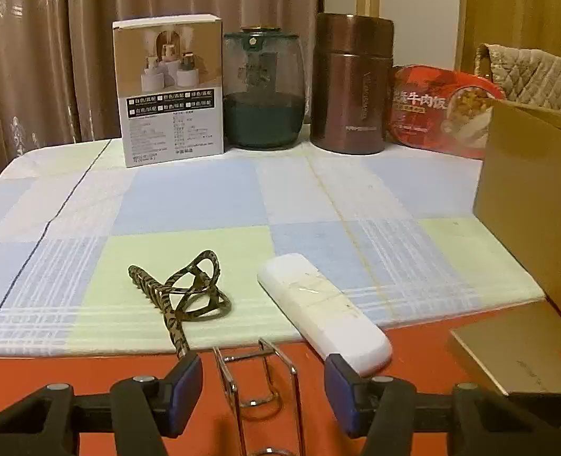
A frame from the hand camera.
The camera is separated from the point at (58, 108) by 1219 mm.
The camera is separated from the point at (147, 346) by 226 mm.
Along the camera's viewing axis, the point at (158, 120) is 460 mm out.
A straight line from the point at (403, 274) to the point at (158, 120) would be 339 mm long.
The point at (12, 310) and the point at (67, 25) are 1243 mm apart.
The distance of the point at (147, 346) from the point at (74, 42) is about 1247 mm.
